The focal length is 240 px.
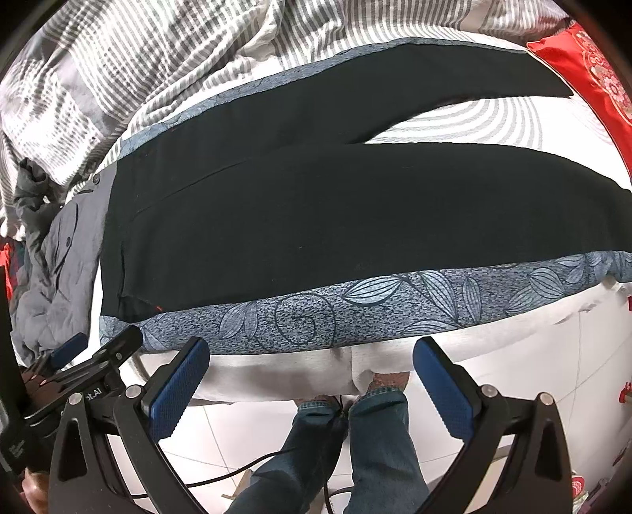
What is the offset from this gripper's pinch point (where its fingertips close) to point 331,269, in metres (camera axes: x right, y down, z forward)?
(0.012, -0.035, 0.040)

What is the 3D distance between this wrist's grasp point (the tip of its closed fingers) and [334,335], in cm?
4.4

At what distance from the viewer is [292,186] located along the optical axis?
17.9 centimetres

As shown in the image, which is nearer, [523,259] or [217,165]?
[523,259]

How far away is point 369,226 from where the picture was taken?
0.538ft

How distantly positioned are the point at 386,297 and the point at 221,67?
36.7 centimetres

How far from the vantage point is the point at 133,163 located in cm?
24.4

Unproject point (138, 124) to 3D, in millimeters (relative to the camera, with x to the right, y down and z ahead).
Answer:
(-289, -237, 276)

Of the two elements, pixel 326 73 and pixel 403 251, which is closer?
pixel 403 251

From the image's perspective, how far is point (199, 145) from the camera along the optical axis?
22.3 cm

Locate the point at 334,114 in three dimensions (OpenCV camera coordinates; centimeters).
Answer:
(2.0, -14.0, 19.4)

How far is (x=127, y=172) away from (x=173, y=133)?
0.285ft

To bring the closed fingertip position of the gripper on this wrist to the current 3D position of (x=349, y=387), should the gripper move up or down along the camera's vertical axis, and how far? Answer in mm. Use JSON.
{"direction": "down", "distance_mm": 79}

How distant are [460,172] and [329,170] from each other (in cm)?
10.2

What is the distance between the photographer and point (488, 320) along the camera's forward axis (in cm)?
14.8

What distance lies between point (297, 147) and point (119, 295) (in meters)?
0.241

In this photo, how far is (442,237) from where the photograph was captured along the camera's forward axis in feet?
0.503

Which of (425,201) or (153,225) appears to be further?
(153,225)

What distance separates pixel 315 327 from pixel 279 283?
4.0 centimetres

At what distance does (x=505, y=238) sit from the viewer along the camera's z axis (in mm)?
141

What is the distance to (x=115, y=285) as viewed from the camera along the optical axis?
0.214 meters

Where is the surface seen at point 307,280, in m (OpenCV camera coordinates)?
(-0.004, 0.009, 0.172)

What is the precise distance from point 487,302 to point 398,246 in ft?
0.270

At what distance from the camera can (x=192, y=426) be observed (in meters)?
0.689

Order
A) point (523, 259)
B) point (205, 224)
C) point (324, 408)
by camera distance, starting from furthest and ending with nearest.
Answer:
point (324, 408) → point (205, 224) → point (523, 259)

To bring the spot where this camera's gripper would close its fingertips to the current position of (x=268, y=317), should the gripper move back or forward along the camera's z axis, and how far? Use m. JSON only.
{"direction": "forward", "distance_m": 0.045}

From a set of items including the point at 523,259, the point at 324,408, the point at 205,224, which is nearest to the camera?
the point at 523,259
